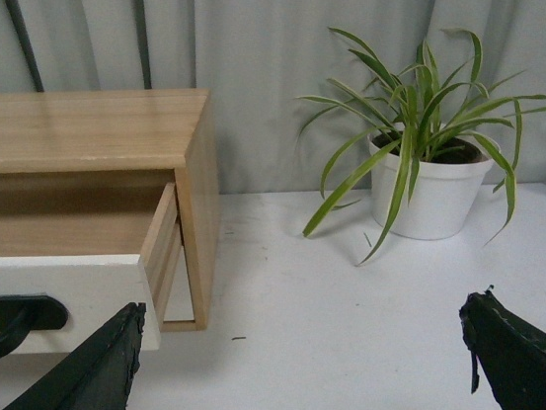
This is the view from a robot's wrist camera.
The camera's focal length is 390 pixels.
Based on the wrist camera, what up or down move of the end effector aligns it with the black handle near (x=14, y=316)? down: 0.105 m
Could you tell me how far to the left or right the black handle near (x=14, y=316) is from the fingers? left: 0.158 m
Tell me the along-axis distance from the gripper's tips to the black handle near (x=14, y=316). 0.103 m
